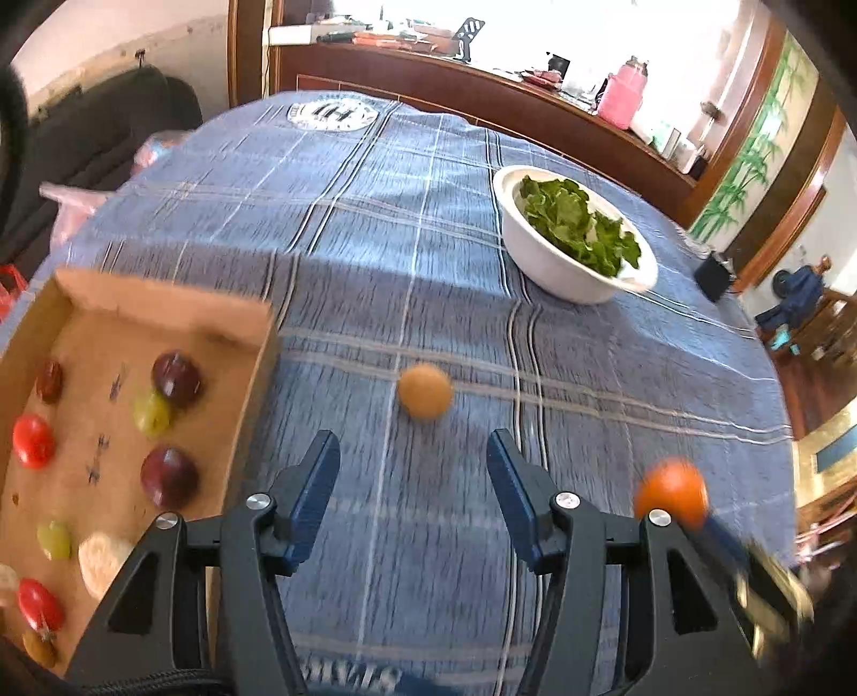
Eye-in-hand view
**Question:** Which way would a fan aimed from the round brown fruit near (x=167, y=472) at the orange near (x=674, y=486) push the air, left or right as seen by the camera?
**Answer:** right

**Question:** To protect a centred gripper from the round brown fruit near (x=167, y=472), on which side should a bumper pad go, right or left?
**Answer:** left

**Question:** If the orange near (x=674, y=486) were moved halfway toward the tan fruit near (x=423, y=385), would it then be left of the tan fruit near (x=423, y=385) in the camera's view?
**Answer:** no

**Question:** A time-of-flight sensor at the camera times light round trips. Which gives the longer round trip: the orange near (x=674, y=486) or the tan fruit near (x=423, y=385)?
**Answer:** the tan fruit

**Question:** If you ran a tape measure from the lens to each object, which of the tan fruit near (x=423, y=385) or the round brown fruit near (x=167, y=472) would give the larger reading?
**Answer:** the tan fruit

